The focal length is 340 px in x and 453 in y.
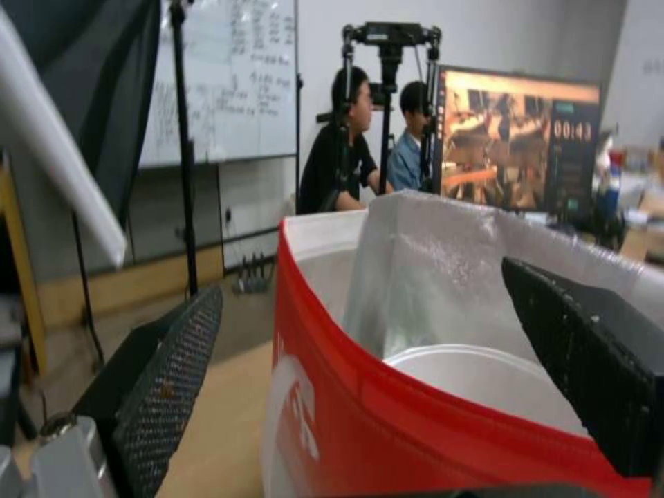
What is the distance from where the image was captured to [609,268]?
0.289 metres

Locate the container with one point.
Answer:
(485, 377)
